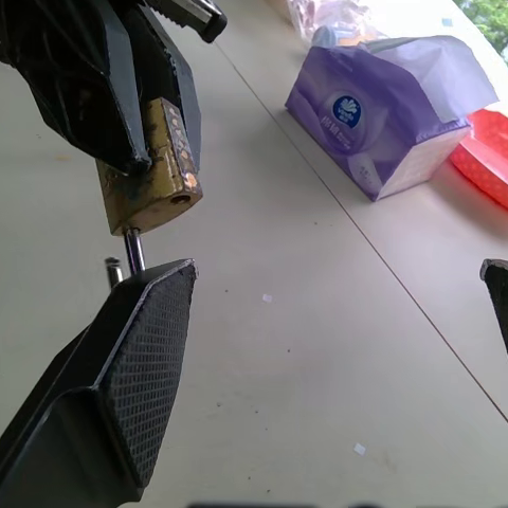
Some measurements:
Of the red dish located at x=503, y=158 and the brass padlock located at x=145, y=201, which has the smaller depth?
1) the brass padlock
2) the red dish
1
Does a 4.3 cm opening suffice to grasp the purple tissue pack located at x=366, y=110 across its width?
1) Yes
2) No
2
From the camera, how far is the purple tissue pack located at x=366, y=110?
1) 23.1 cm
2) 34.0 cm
2
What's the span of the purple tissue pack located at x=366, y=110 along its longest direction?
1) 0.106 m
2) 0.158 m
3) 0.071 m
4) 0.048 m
2
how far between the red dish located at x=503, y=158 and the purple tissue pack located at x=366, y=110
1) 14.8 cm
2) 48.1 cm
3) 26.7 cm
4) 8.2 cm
3
